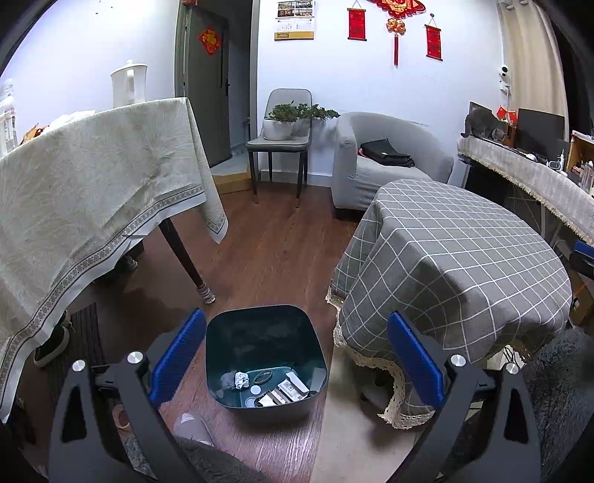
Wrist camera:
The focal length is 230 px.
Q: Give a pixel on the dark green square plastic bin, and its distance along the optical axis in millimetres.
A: column 265, row 356, 606mm
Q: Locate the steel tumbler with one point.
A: Not in view
